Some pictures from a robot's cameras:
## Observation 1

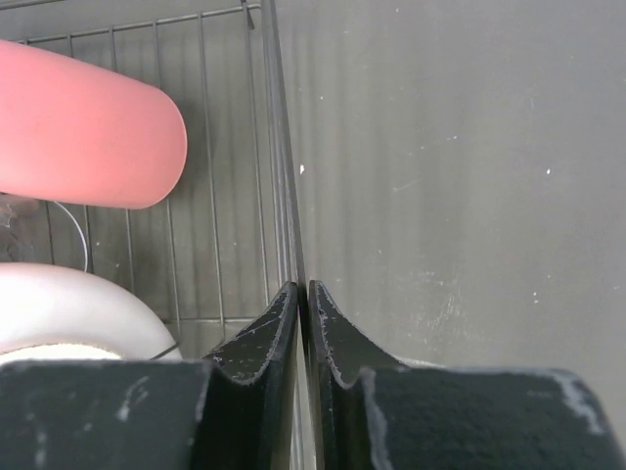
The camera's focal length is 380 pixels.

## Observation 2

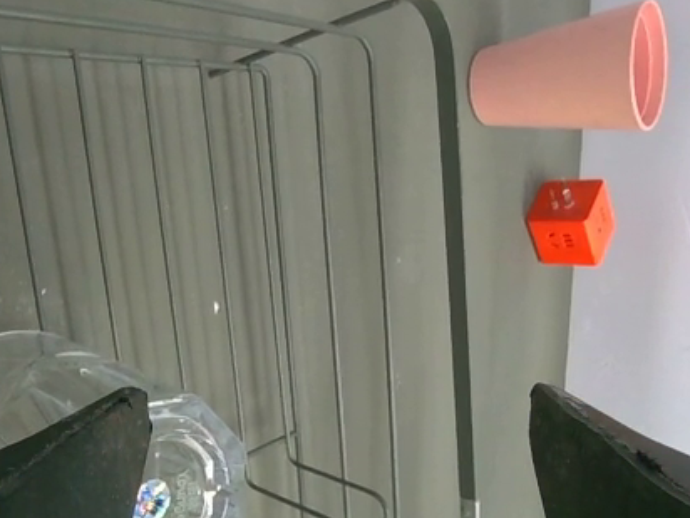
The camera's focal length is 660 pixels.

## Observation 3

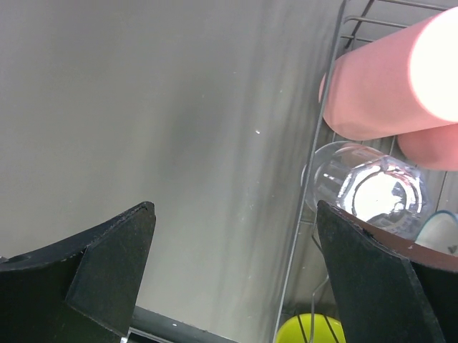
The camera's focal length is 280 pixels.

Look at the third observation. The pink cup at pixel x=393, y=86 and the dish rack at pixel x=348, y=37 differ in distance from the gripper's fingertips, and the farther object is the dish rack.
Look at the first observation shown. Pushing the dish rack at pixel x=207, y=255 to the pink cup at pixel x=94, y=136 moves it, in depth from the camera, closer
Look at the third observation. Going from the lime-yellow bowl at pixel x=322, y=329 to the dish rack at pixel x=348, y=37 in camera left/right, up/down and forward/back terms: 1.0 inches to the right, 12.1 inches up and 0.3 inches back.
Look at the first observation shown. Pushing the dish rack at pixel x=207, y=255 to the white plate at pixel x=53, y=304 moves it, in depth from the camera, closer
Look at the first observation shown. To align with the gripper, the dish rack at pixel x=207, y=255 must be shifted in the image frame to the right.
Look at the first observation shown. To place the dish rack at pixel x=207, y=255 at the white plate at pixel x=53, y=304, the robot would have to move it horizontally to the left in the image.
